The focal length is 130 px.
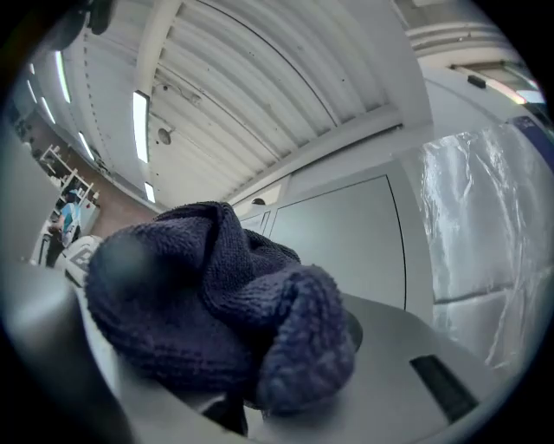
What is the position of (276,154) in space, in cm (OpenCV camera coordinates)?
(-0.6, -75.8, 145.7)

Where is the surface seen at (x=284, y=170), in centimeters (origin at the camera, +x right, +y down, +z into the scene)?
(7.9, -53.0, 137.9)

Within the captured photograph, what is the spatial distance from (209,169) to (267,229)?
212.1 cm

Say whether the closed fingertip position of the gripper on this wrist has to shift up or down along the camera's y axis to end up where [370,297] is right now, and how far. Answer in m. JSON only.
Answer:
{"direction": "down", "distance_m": 0.040}

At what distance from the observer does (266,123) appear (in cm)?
114.9

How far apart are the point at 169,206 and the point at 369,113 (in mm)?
5720

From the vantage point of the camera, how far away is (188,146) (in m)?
1.593

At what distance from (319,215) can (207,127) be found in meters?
1.768

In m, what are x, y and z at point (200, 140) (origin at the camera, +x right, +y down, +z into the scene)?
(-1.037, -1.056, 1.472)

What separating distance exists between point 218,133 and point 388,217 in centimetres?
179.0

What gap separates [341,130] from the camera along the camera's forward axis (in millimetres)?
932

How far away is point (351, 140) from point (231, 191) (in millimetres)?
2070

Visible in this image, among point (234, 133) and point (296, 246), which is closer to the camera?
point (296, 246)

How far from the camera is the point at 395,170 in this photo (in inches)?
6.61

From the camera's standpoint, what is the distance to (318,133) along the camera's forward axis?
1123 mm

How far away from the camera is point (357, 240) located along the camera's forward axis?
17.1 cm

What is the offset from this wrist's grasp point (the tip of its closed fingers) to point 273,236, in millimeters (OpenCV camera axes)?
(-3, -11, 210)

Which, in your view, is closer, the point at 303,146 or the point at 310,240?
the point at 310,240

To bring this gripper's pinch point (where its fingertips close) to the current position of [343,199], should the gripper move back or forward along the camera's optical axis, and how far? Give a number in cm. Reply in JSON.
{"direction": "forward", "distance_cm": 11.7}

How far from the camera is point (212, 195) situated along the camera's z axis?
2680 millimetres

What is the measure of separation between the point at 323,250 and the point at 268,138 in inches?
56.70

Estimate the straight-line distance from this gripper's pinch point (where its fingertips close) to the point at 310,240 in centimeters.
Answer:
14.4

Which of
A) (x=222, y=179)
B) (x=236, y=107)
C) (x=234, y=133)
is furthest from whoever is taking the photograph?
(x=222, y=179)

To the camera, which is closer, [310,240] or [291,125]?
[310,240]

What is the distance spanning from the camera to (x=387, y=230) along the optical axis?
146 mm

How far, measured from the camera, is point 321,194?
270 millimetres

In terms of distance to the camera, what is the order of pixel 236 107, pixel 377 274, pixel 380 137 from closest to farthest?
pixel 377 274 → pixel 380 137 → pixel 236 107
